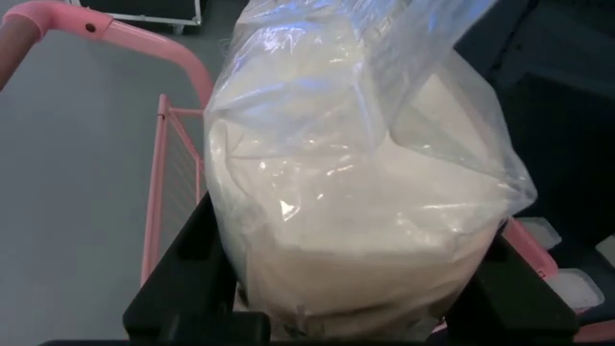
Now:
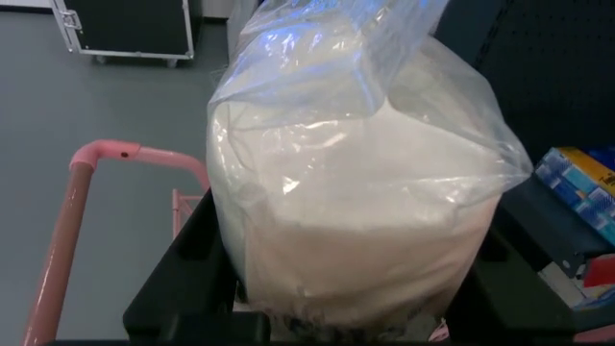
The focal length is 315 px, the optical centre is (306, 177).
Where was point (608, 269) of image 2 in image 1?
out of view
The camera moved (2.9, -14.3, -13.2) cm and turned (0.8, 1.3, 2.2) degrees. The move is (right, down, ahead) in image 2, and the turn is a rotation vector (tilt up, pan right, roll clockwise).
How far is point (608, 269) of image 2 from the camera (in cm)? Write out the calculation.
Same point in image 1: out of view, so can't triangulate
Estimated depth ≈ 37.9 cm
